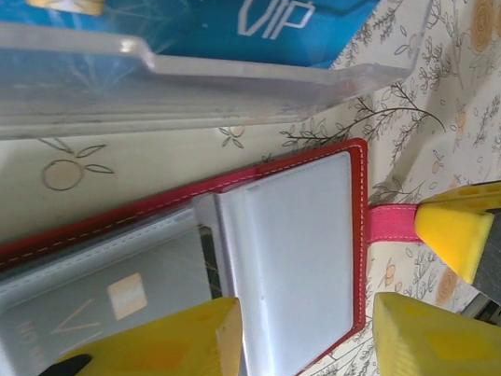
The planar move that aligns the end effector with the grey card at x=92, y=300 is 2.1 inches left and 0.2 inches up.
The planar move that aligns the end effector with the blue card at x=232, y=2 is 0.6 inches left and 2.8 inches up.
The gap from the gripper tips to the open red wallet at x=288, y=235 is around 1.9 inches.
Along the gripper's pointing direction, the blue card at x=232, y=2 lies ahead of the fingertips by 0.7 inches.
